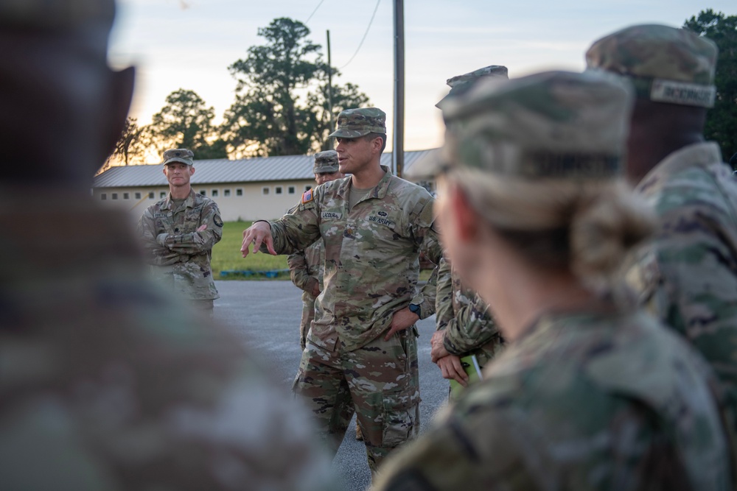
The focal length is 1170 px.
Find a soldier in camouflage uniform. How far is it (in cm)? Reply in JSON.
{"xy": [362, 291], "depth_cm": 460.9}
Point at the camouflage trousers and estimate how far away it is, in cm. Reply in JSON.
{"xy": [365, 391], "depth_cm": 450.4}
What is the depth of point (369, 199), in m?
4.694
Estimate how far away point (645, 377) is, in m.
2.409
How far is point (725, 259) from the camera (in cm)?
278.3
